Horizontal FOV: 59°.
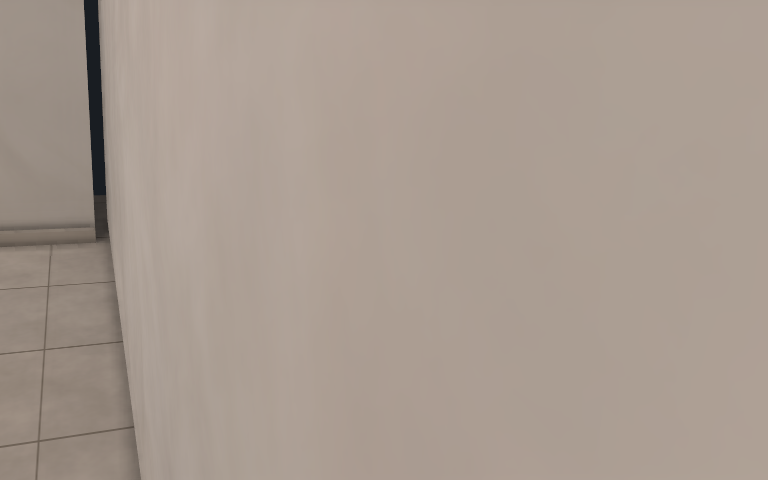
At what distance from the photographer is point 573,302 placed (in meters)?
0.122

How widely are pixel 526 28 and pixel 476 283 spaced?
5.5 cm

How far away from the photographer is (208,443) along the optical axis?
21.11 inches

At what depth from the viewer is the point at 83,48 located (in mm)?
2335

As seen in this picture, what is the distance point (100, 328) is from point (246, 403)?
1772mm

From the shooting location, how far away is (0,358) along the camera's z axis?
70.79 inches

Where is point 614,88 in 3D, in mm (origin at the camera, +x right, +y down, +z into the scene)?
(37, -25, 110)

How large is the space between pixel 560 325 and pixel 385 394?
0.294 ft

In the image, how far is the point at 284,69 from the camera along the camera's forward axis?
0.938 ft

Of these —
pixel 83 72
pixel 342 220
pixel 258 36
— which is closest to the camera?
pixel 342 220

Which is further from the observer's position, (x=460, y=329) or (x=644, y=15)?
(x=460, y=329)

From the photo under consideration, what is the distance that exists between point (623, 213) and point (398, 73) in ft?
0.301

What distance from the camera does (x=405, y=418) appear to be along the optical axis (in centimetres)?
19.1

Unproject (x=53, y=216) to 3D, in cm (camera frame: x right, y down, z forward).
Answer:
(-121.4, -8.6, 250.4)

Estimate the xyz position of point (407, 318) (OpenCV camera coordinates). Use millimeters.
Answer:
(6, 22, 187)

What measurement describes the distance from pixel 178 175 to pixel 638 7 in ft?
1.857

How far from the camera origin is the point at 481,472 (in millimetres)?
155

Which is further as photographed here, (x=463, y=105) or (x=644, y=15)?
(x=463, y=105)

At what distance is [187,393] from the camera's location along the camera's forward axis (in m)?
0.643

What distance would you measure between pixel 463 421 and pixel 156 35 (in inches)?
26.89

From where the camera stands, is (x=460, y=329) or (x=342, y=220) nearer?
(x=460, y=329)

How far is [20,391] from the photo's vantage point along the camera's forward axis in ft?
5.507

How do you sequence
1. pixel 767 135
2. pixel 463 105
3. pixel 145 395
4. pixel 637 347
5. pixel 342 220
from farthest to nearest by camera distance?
pixel 145 395, pixel 342 220, pixel 463 105, pixel 637 347, pixel 767 135
